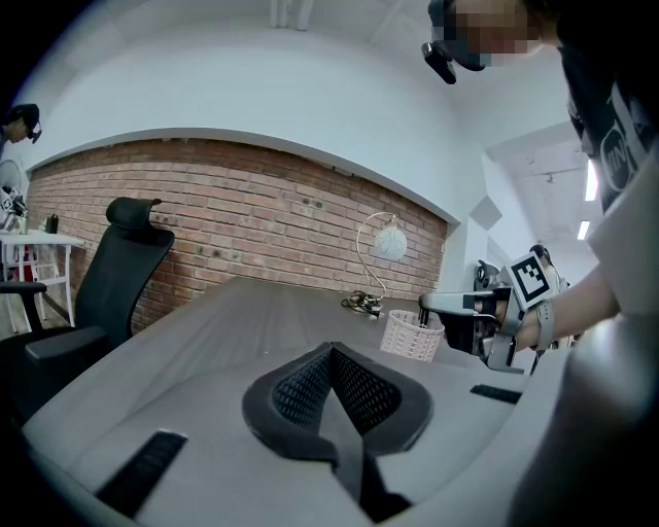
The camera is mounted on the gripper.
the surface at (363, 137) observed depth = 0.710 metres
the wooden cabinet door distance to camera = no wooden cabinet door in view
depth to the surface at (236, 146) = 0.641 metres
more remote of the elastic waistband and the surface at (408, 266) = not in the image
